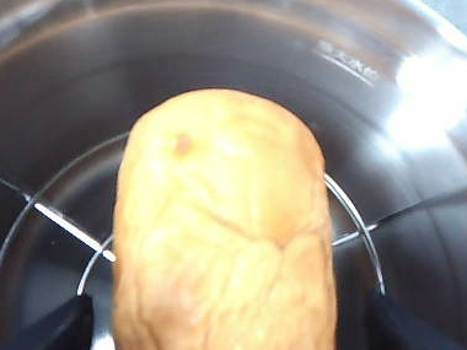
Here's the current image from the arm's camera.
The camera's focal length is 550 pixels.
To crop the steel-lined steamer at column 414, row 46 out of the photo while keeping the orange-brown potato at column 225, row 279, which edge should you trim from: bottom or top?
top
If the orange-brown potato at column 225, row 279 were turned to face the steel-lined steamer at column 414, row 46, would it be facing to the right or left in the photo?
right
If the arm must grab whichever item is horizontally nearer the right edge of the image, which does it take, the orange-brown potato at column 225, row 279 or the steel-lined steamer at column 414, row 46?
the steel-lined steamer
